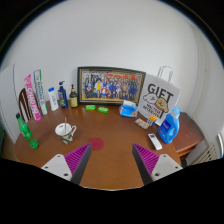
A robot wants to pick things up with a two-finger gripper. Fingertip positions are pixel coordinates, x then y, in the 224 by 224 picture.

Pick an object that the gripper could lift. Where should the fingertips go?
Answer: [[147, 140], [158, 138]]

